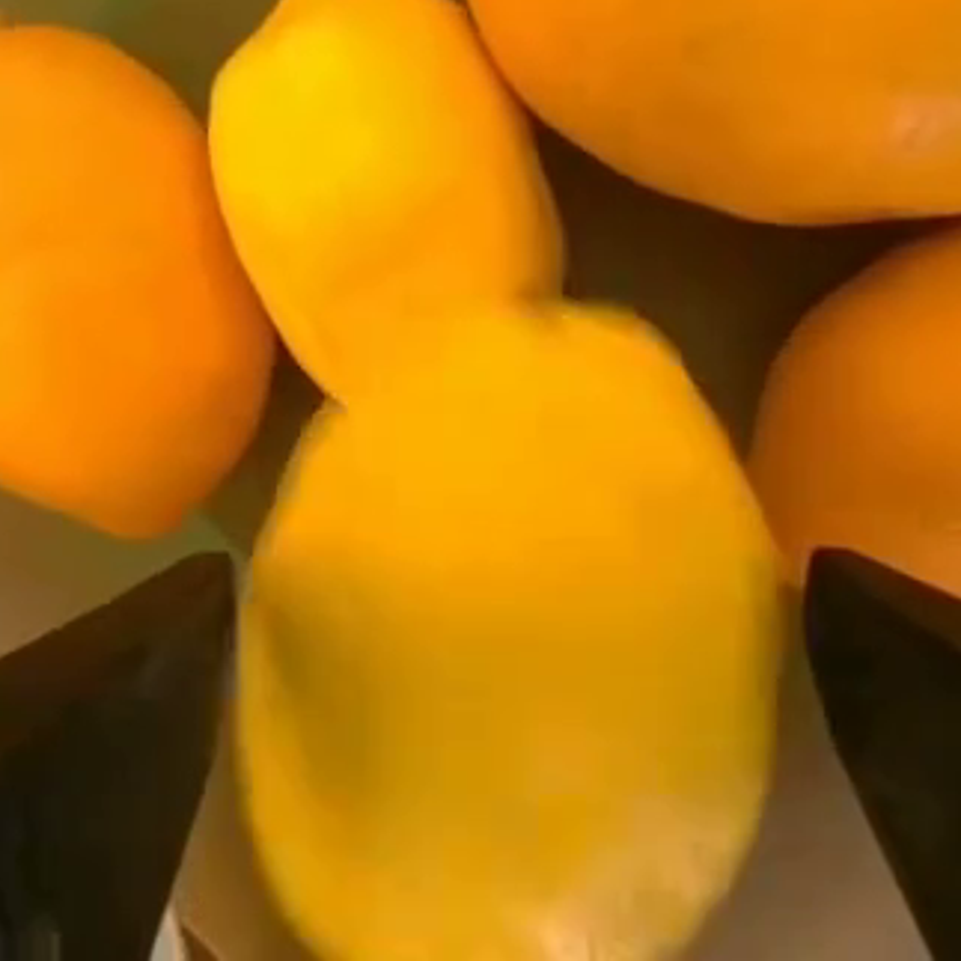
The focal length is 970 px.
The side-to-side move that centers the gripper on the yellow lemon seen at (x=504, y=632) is 4 millimetres to the left.
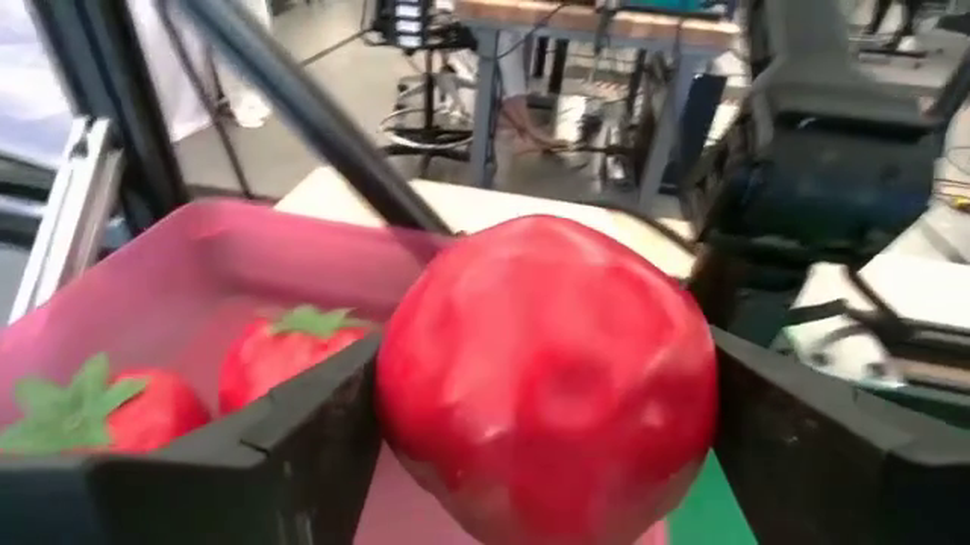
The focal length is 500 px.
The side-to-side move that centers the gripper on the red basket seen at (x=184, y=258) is 178 millimetres to the left.
